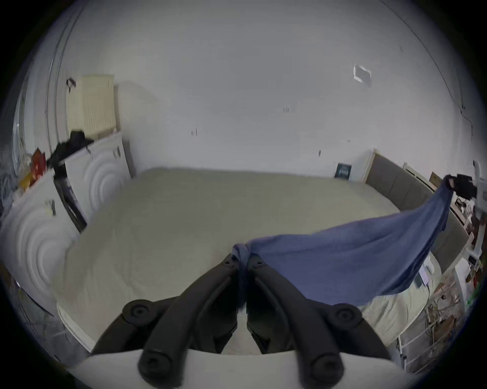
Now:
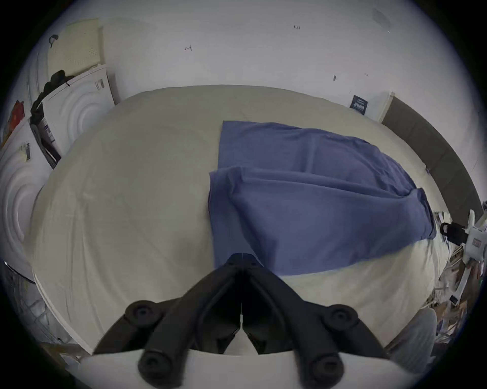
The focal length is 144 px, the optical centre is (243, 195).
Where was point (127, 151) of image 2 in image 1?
[162, 254]
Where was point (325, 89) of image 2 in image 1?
[311, 164]
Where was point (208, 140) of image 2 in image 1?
[219, 255]
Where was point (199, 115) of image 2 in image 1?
[209, 225]
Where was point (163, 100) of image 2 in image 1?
[177, 191]
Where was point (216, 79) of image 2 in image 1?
[219, 164]
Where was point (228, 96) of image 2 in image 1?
[229, 194]
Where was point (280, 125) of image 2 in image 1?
[266, 237]
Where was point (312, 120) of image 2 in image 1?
[293, 220]
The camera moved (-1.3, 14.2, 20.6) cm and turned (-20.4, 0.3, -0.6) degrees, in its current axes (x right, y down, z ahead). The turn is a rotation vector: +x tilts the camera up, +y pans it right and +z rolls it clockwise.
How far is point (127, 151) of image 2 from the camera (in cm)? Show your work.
Match in image 1: (162, 254)
Lens distortion: too large to triangulate
Depth ≈ 25.2 cm
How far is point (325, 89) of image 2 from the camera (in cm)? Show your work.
Match in image 1: (311, 164)
Lens distortion: too large to triangulate
Depth ≈ 72.2 cm
